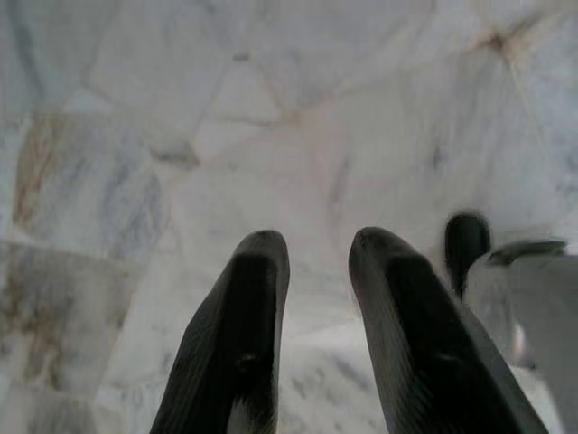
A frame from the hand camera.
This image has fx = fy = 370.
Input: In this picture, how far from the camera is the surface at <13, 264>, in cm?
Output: 91.5 centimetres from the camera.
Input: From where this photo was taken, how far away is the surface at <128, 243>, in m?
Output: The surface at <128, 243> sits about 0.826 metres away.
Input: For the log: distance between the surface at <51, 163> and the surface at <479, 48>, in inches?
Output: It's about 37.2 inches.
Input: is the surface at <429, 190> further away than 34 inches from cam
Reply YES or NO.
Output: NO
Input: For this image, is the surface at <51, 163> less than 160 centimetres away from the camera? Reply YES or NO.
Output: YES
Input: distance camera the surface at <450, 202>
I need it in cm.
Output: Its depth is about 63.0 centimetres.
